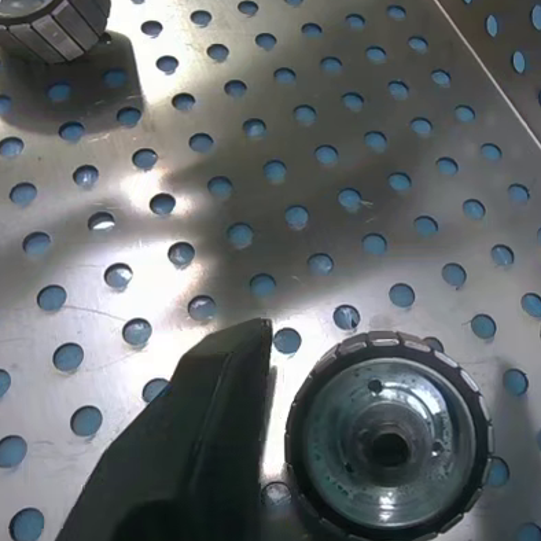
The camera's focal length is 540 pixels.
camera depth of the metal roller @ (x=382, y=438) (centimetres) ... 9.3
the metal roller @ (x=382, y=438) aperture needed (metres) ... 0.036
